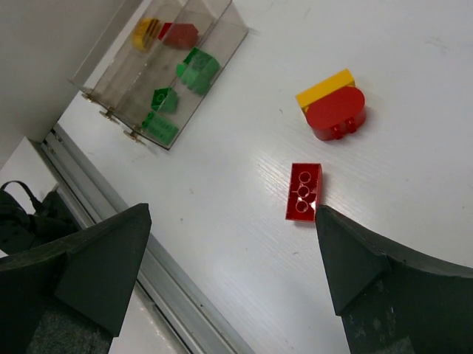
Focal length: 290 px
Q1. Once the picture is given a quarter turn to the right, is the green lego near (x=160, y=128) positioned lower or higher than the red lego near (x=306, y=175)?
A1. higher

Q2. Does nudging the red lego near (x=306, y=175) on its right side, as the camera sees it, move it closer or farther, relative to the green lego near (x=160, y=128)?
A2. closer

